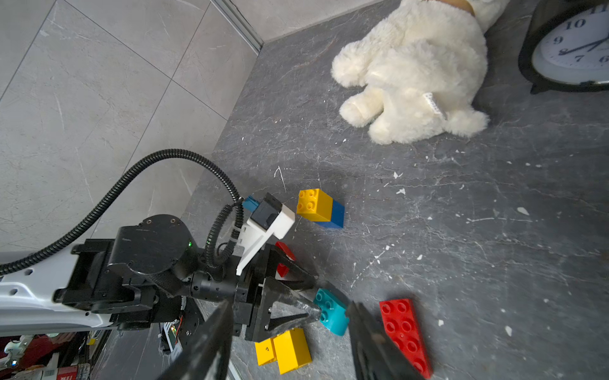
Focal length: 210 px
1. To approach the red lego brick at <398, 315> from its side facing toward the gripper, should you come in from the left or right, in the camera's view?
left
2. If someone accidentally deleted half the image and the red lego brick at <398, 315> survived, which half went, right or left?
left
